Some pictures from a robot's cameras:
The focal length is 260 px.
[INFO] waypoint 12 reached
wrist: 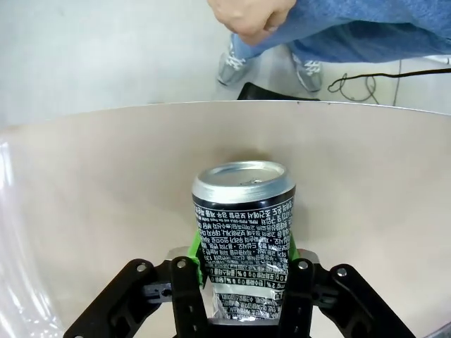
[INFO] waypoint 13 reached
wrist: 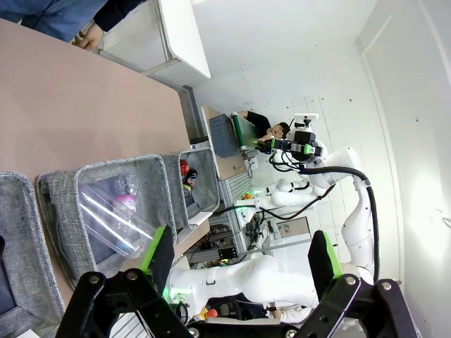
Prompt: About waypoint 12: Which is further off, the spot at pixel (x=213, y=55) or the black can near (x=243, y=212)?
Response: spot at pixel (x=213, y=55)

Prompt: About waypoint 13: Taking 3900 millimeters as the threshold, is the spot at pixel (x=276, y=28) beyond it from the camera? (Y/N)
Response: N.

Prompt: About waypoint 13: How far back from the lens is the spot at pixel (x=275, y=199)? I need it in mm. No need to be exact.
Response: 1854

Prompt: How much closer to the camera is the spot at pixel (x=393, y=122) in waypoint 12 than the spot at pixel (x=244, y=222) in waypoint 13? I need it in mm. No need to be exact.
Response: 1792

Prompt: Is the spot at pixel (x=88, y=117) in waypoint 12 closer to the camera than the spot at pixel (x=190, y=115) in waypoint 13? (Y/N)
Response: Y.

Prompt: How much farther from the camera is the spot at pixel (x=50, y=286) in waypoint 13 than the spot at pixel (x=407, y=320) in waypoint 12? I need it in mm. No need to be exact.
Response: 65

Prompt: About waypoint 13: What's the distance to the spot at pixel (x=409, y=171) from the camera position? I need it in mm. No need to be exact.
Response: 2327

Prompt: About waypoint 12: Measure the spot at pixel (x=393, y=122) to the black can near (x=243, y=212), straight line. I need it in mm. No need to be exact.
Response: 119

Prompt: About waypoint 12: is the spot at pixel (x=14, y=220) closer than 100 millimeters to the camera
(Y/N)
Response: N.

